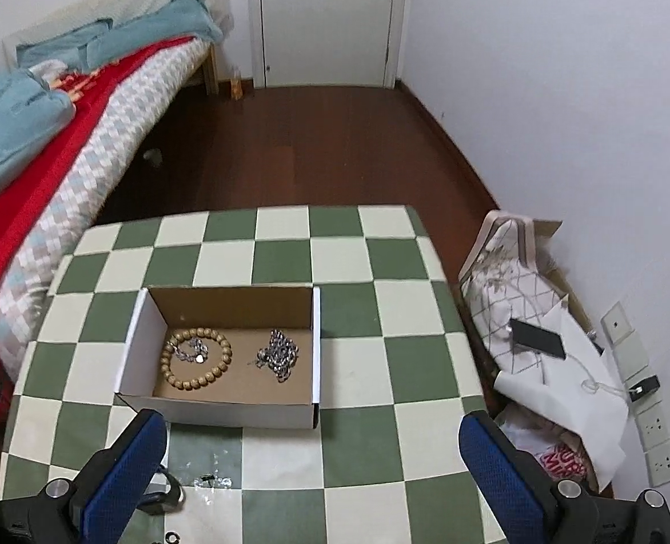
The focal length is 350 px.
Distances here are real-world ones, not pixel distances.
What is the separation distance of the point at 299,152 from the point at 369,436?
4.478ft

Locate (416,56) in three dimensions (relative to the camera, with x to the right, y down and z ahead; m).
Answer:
(0.491, -1.276, 1.759)

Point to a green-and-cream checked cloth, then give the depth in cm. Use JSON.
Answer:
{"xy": [291, 495], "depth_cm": 26.4}

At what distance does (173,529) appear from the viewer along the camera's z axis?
8.93 inches

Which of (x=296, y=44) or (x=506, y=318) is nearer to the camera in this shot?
(x=506, y=318)

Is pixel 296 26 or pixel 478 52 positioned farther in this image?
pixel 296 26

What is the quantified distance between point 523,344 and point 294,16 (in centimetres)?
208.5

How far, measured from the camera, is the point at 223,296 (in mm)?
336

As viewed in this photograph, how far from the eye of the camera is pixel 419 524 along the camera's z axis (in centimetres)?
25.0

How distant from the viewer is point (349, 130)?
1.657 metres

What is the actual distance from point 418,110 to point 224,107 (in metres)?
1.112

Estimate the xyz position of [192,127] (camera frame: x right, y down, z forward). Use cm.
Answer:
(-73.5, -79.1, 165.8)

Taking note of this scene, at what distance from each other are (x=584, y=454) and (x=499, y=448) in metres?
0.650

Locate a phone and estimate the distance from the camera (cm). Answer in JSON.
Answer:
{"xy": [537, 345], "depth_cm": 65.4}

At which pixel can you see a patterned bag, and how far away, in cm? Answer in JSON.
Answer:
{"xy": [509, 278], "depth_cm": 78.3}

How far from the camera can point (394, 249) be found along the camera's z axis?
47.3 centimetres

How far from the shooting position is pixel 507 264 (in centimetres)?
79.5

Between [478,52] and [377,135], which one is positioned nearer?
[478,52]

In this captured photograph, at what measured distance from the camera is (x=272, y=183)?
1.311 metres

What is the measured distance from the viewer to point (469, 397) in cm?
33.8
